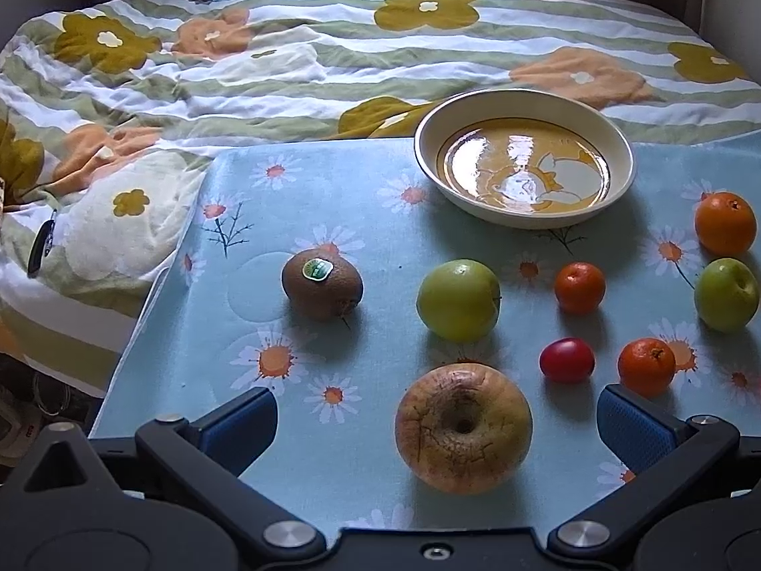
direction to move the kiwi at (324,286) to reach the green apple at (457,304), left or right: right
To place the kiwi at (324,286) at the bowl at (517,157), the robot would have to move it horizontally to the right in the image.
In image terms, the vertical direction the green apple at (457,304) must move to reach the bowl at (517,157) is up.
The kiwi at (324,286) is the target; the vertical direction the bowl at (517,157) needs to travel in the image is down.
